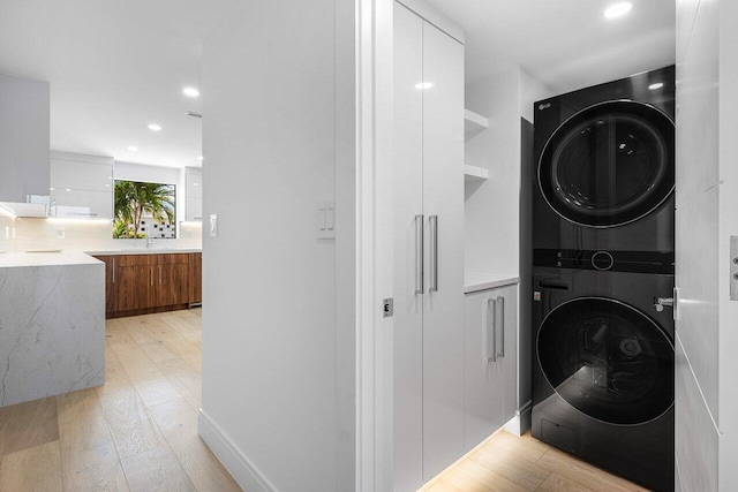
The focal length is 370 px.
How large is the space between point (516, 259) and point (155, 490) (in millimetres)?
2147

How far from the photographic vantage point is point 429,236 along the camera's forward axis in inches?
63.8

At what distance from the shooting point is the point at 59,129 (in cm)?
396

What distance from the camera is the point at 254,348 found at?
158 centimetres

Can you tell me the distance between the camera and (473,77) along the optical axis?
2375mm

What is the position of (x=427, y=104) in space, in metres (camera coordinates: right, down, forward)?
(0.26, -0.62, 1.62)

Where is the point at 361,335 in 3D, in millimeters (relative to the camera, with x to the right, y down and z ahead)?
(-22, 262, 1073)

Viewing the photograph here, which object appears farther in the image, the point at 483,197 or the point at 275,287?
the point at 483,197

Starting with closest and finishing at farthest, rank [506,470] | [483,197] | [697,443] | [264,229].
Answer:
[697,443], [264,229], [506,470], [483,197]

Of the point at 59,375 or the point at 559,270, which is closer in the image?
the point at 559,270

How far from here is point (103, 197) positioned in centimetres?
533

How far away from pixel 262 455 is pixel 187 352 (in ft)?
7.84

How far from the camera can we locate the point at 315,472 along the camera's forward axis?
123 cm

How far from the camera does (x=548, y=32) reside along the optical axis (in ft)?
6.14

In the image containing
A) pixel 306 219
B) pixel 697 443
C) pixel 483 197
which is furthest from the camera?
pixel 483 197

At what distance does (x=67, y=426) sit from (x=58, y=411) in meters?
0.30

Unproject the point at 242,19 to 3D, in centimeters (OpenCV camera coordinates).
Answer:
(-56, -101, 164)

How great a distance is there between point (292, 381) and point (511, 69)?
2.13 metres

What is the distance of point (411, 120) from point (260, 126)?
0.63 metres

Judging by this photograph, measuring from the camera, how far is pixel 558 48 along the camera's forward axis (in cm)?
203

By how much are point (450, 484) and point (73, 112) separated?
13.9 ft

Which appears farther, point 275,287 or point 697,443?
point 275,287

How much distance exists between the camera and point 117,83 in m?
2.71
